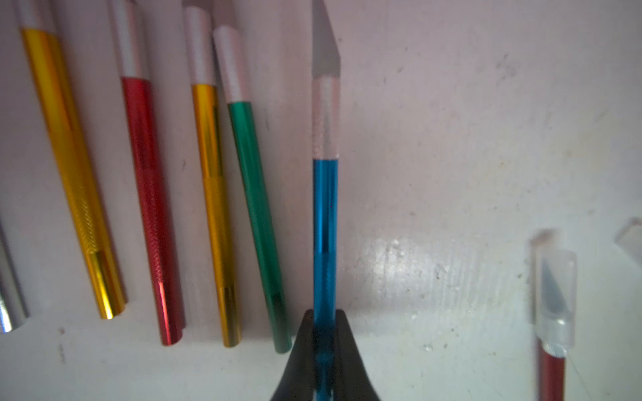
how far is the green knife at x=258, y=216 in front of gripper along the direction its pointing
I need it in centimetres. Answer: approx. 0.7 centimetres
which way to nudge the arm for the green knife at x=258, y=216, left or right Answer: left
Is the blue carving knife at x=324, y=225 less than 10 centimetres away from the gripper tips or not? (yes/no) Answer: yes
